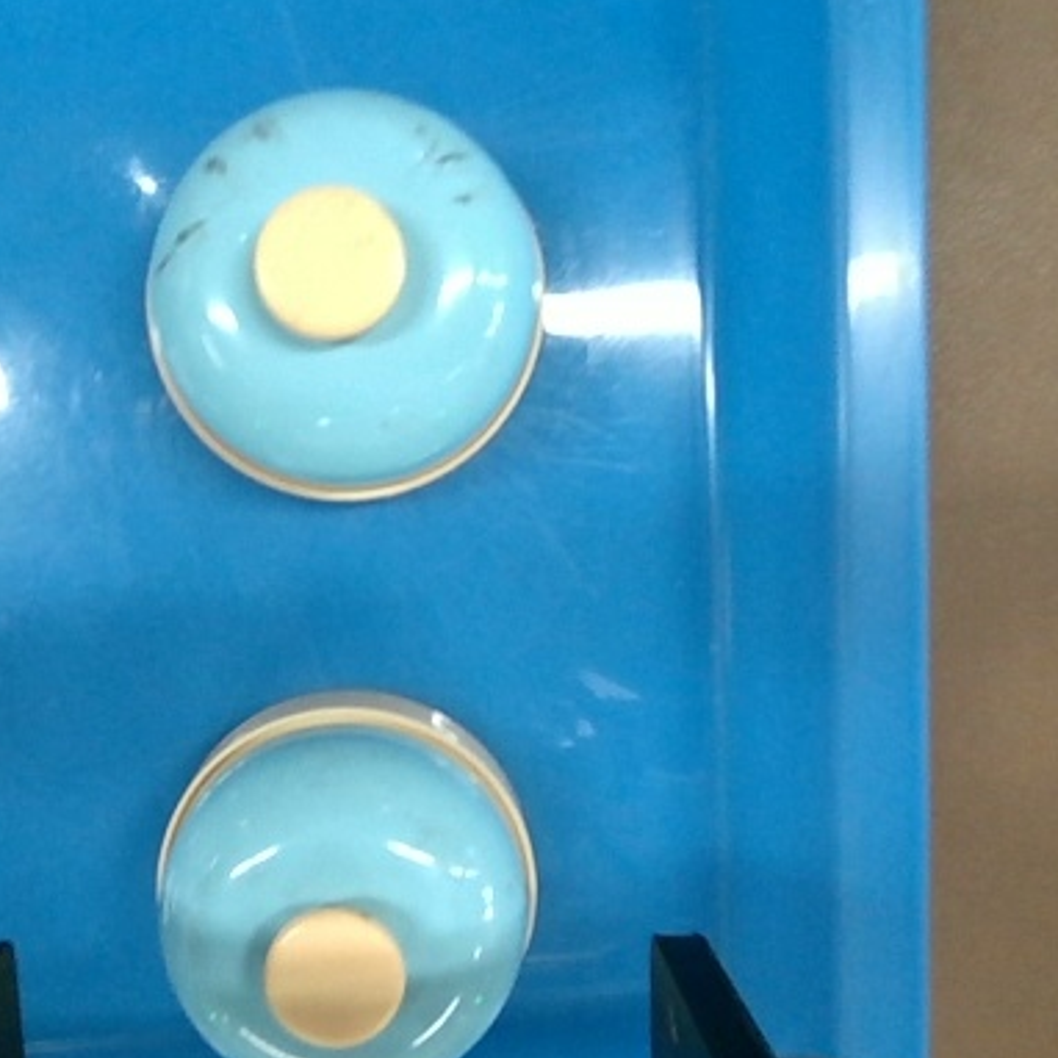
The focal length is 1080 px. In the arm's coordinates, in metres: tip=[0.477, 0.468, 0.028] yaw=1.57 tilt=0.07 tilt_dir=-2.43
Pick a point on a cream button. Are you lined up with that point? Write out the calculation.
Cream button: at (328, 264)
Where the gripper would land: (335, 956)
Gap right in the image ≈ 0.003 m
Gap up in the image ≈ 0.101 m
Image right, in the arm's axes = (cos(yaw), sin(yaw)) = (cos(1.57), sin(1.57)) = (0.001, 1.000)
Image up, in the arm's axes = (-sin(yaw), cos(yaw)) = (-1.000, 0.001)
Move = gap right × image right + gap up × image up = 0.003 × (0.001, 1.000) + 0.101 × (-1.000, 0.001) = (-0.101, 0.003) m
Target = tip + move = (0.477, 0.468) + (-0.101, 0.003) = (0.376, 0.471) m
Length of the move = √((-0.101)² + 0.003²) = 0.101 m
Lined up (within 0.02 m)? 0.101 ≥ 0.02, so no
